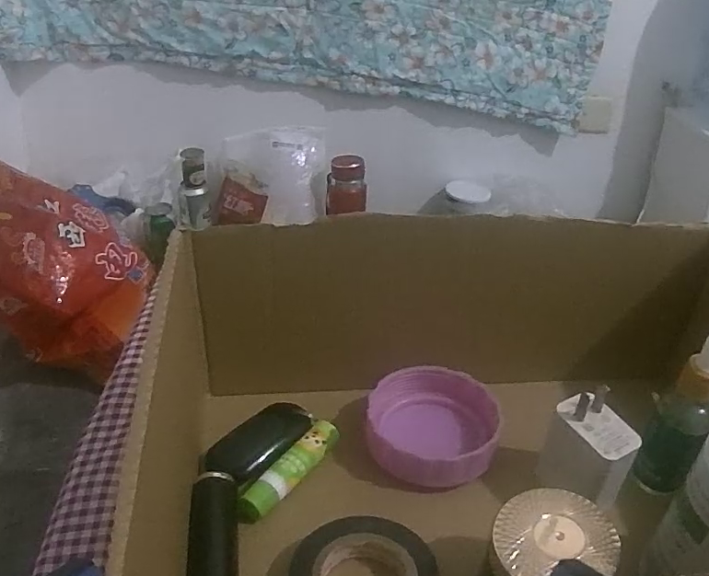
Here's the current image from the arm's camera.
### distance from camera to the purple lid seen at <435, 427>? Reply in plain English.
It's about 39.9 cm away.

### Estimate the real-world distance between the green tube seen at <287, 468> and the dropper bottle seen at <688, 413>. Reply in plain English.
approx 22.8 cm

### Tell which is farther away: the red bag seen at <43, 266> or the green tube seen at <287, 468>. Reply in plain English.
Probably the red bag.

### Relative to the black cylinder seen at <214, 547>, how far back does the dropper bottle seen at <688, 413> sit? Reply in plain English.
Just about 4.7 cm.

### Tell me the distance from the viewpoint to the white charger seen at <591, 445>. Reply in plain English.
I'd estimate 33.8 cm.

